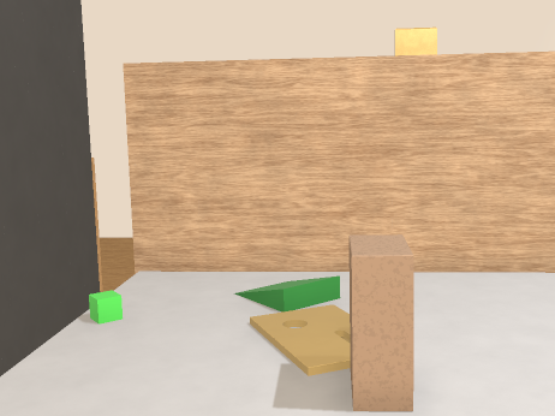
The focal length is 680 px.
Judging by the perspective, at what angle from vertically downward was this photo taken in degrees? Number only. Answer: 81
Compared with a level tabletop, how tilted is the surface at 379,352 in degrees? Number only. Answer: 90
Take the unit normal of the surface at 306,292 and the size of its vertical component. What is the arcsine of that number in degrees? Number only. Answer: 0
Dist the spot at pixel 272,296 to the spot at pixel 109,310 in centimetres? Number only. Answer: 23.2
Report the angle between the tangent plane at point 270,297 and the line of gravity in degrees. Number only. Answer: 1
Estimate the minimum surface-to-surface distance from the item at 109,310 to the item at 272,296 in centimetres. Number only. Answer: 18.9
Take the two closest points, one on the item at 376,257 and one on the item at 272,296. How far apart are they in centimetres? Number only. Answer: 23.3
